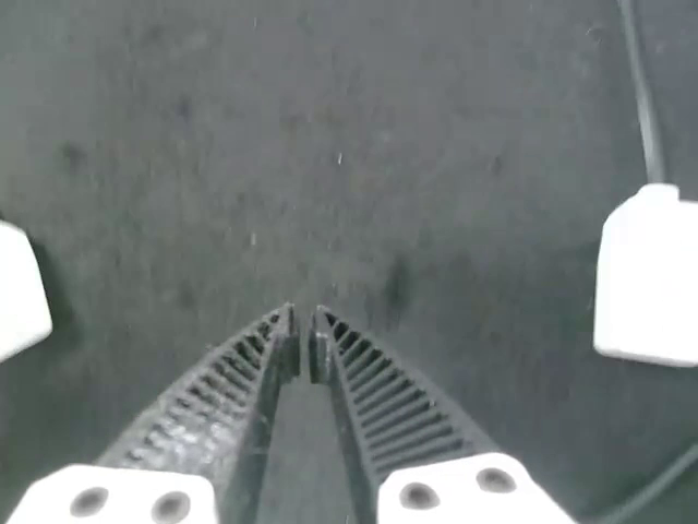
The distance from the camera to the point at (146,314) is 7.7in.
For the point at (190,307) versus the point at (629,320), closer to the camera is the point at (629,320).
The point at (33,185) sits 8.7in from the camera.
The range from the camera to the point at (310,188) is 7.7in.
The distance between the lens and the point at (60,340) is 7.9in.
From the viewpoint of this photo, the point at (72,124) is 8.8in away.
